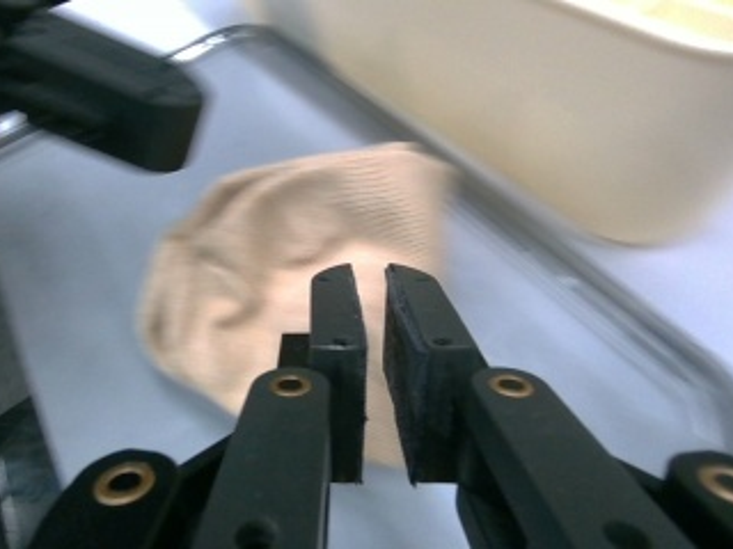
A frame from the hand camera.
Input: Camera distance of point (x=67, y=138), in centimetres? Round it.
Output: 11 centimetres
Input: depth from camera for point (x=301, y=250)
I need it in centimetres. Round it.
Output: 14 centimetres
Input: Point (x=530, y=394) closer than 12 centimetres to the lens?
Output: Yes
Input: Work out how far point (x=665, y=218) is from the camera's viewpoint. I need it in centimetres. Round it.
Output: 16 centimetres
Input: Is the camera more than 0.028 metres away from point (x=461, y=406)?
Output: Yes
